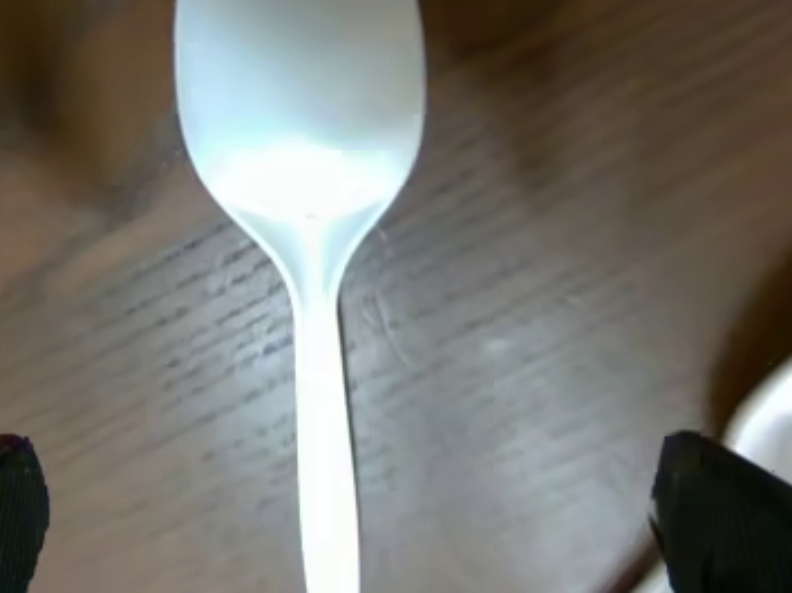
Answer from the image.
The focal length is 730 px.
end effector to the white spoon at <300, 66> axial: 3.6 cm
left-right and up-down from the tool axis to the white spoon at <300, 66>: 0.5 cm left / 4.8 cm up
